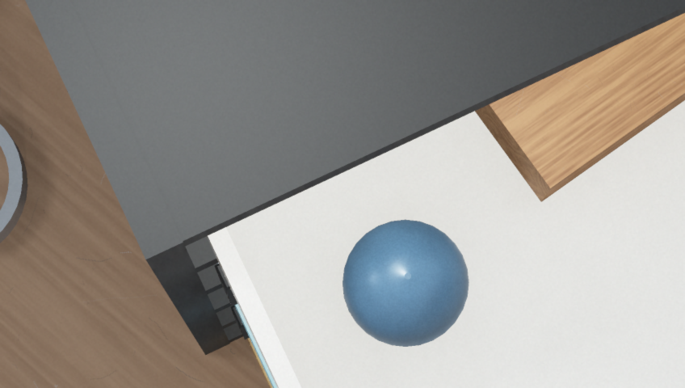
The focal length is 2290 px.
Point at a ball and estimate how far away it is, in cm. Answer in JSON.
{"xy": [405, 283], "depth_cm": 91.4}
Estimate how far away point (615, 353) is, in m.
0.962
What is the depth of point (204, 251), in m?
0.970
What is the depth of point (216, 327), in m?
1.223
